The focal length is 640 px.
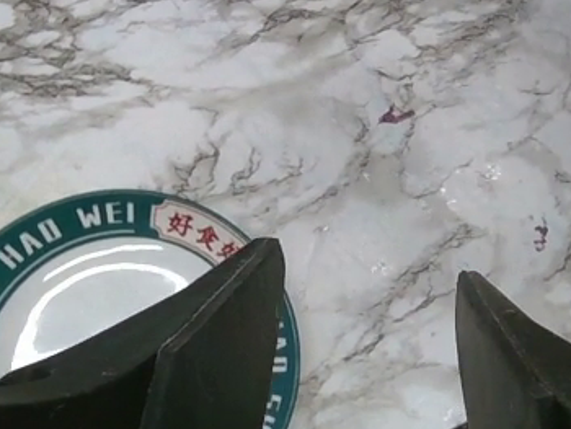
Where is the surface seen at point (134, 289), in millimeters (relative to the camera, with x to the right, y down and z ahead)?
(-89, 45, 402)

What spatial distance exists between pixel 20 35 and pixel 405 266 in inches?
11.60

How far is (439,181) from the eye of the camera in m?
0.438

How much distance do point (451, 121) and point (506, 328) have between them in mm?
368

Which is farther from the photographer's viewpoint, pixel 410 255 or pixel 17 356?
pixel 410 255

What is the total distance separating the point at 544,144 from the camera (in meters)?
0.452

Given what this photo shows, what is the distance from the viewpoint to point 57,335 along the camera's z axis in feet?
1.282

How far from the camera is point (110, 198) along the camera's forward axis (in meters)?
0.396

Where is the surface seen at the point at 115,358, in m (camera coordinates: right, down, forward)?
(-0.021, 0.018, 0.086)

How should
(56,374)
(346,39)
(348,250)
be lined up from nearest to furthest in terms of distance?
1. (56,374)
2. (348,250)
3. (346,39)

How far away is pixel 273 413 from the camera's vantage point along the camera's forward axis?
1.208ft

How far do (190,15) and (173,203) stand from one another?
14.6 cm

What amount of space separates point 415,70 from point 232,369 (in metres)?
0.387

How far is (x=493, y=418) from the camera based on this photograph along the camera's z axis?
104 mm

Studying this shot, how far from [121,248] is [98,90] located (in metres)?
0.109

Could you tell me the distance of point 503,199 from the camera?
1.436 ft

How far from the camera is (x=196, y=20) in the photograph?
1.500ft

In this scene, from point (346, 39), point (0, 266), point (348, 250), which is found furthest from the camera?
point (346, 39)

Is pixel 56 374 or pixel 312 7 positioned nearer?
pixel 56 374

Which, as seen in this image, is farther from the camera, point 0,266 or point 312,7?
point 312,7

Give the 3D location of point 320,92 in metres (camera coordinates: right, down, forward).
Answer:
(0.025, -0.086, 0.450)

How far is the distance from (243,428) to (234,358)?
0.050 ft

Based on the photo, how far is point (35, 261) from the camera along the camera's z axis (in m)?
0.392
